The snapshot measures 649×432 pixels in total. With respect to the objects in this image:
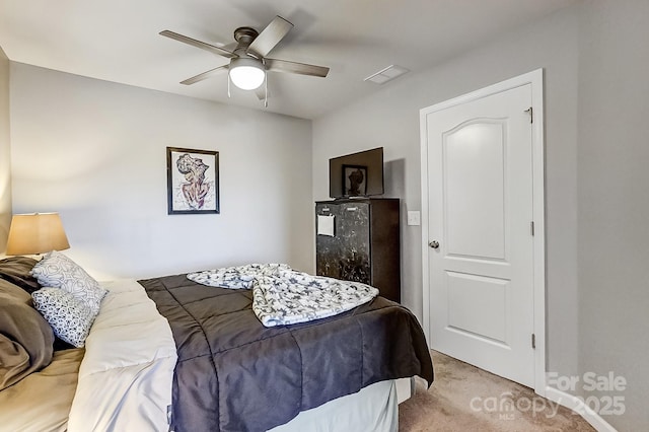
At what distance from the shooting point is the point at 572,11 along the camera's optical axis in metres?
1.95

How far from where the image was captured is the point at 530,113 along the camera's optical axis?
7.03 feet

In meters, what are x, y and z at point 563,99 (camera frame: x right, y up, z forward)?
(1.47, 0.72, 2.00)

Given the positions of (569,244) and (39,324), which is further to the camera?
(569,244)

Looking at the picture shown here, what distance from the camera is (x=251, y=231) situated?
384cm

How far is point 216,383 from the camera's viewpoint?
118 centimetres

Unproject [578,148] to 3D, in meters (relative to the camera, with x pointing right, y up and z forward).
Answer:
(1.51, 0.40, 1.93)

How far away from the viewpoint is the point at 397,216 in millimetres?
3062

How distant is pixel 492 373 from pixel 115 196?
353cm

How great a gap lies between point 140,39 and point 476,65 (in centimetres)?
246

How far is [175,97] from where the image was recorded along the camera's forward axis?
132 inches

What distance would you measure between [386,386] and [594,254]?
53.7 inches

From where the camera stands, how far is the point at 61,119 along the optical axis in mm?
2807

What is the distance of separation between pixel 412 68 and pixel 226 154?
213cm

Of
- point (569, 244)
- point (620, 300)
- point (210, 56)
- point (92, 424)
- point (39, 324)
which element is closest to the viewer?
point (92, 424)

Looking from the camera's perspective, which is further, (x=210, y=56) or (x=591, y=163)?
(x=210, y=56)

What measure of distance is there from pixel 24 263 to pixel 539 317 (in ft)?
10.1

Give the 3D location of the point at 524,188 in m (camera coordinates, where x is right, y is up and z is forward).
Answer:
(1.35, 0.19, 2.19)

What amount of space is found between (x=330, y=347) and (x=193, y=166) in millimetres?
2677

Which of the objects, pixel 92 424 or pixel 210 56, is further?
pixel 210 56

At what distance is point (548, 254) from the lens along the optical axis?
2.08 m

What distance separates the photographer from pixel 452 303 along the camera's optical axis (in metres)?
2.65

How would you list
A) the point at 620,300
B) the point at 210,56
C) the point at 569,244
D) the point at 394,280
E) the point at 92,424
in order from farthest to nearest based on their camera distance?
the point at 394,280 > the point at 210,56 > the point at 569,244 > the point at 620,300 > the point at 92,424
